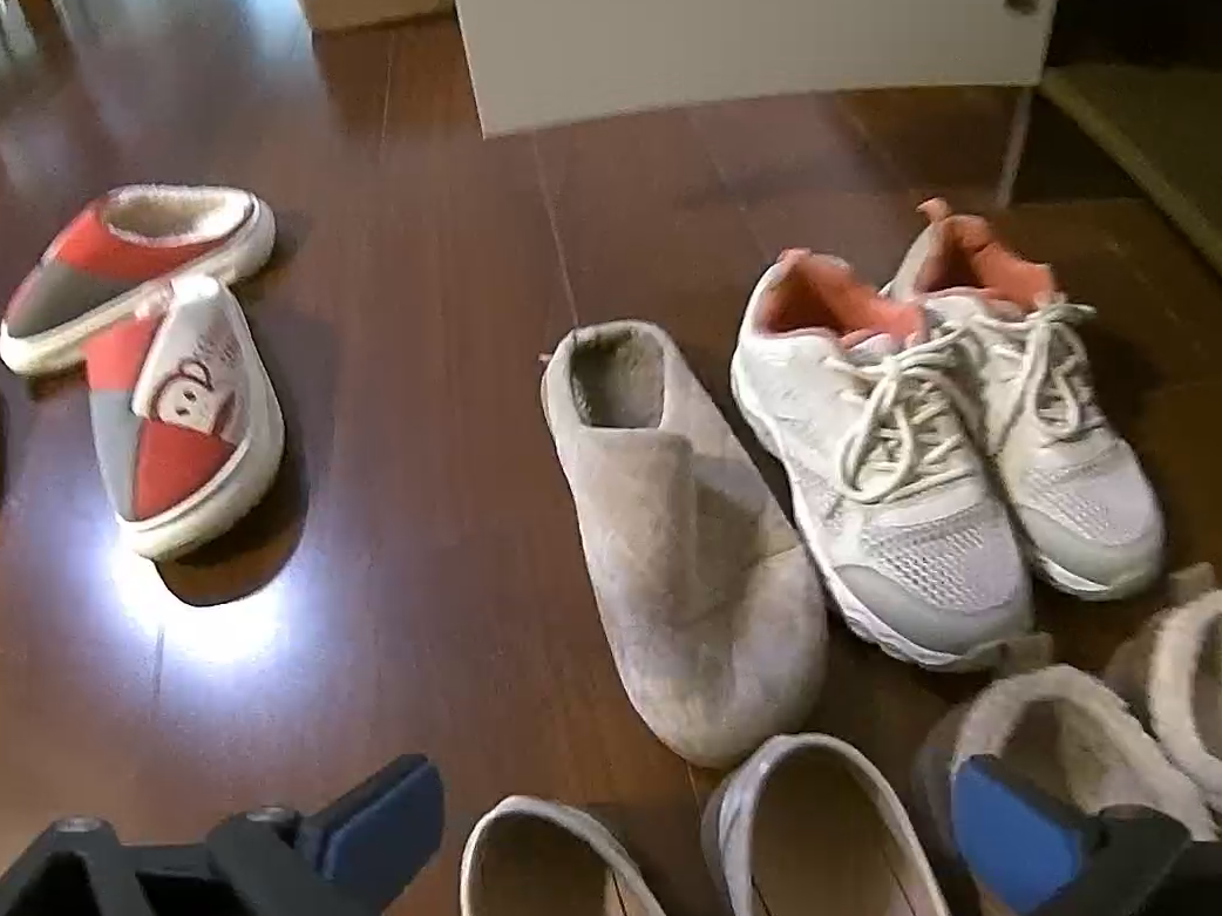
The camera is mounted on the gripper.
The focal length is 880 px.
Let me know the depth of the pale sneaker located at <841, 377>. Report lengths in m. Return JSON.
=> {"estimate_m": 0.412}
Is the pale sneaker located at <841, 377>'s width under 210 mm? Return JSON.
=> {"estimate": true}
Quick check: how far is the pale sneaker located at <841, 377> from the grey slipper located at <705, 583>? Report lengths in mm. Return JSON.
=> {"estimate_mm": 118}
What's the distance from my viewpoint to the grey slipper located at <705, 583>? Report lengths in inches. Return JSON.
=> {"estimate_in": 15.8}
